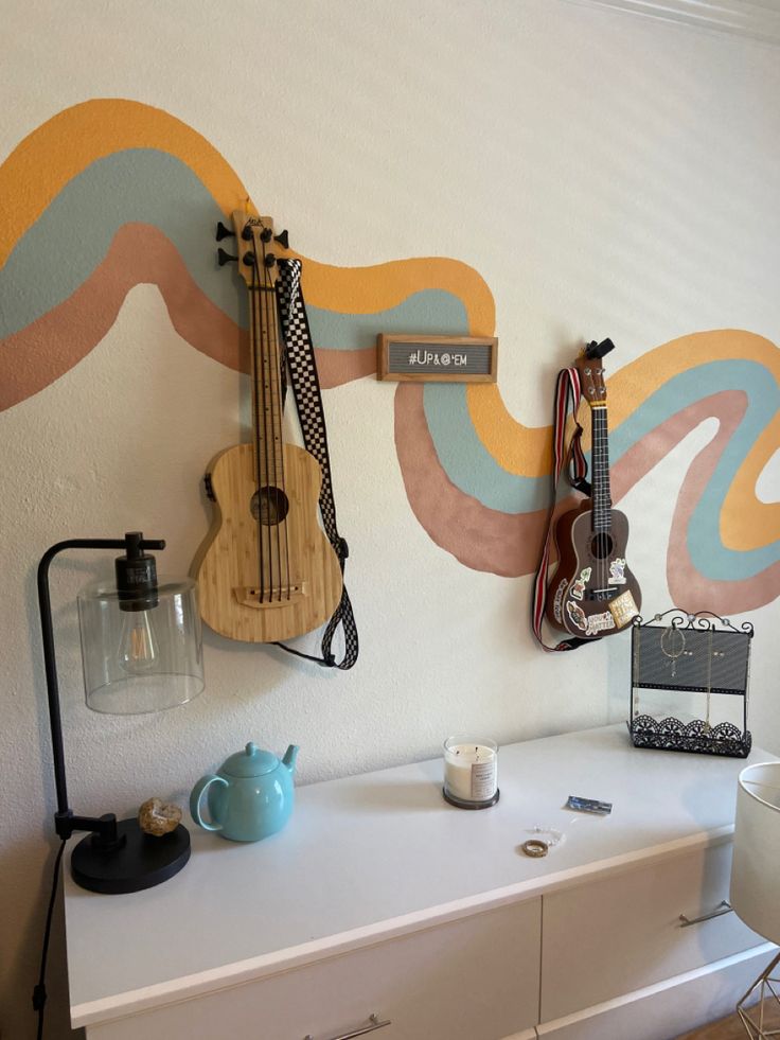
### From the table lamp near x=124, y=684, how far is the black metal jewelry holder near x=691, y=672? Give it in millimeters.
approx. 905mm

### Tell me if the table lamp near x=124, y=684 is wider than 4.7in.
yes

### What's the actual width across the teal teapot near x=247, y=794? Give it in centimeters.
approx. 16.4cm

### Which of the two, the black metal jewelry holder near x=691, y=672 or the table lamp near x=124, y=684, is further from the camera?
the black metal jewelry holder

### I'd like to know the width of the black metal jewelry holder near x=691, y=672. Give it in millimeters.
approx. 238mm

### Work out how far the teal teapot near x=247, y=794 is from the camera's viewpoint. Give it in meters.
approx. 1.386m

